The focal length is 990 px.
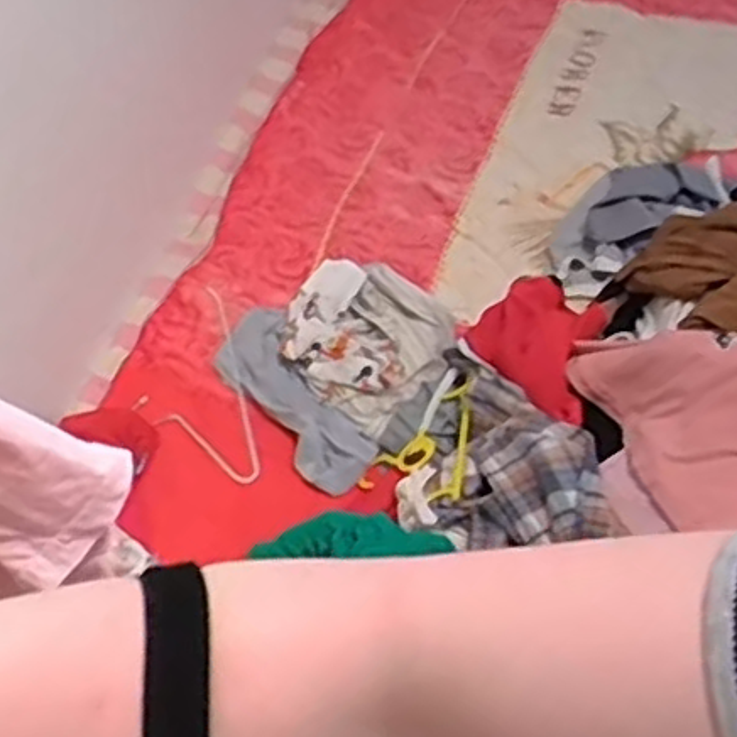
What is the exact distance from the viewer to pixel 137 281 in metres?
1.529

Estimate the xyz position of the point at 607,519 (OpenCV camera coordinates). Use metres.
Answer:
(0.254, 0.160, 1.055)

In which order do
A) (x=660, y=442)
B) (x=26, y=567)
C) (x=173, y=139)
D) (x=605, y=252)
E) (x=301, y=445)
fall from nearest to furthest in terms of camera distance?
(x=26, y=567) < (x=660, y=442) < (x=301, y=445) < (x=605, y=252) < (x=173, y=139)

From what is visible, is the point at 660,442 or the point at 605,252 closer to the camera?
the point at 660,442

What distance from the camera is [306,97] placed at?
1809mm

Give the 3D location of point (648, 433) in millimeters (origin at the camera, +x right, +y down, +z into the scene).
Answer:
(302, 70, 1071)

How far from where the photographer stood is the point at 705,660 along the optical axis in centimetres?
27.2

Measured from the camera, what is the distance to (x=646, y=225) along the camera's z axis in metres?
1.409

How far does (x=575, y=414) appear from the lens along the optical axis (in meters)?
1.179

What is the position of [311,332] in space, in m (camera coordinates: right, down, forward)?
(-0.080, -0.052, 1.398)

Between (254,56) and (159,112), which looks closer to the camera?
(159,112)

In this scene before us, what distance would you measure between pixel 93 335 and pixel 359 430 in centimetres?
43.3

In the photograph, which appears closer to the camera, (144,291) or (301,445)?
(301,445)

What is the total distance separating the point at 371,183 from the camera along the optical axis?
168.0 centimetres

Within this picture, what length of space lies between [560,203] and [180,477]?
759 millimetres

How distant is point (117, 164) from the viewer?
1582 mm

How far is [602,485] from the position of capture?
3.559ft

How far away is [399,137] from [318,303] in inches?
18.02

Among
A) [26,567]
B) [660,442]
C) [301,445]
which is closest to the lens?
[26,567]

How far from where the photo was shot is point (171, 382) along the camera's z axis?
1.404 meters

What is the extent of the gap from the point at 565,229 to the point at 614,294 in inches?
8.44

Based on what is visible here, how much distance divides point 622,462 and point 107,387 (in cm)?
72.8

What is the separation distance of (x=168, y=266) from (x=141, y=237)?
6.2 cm
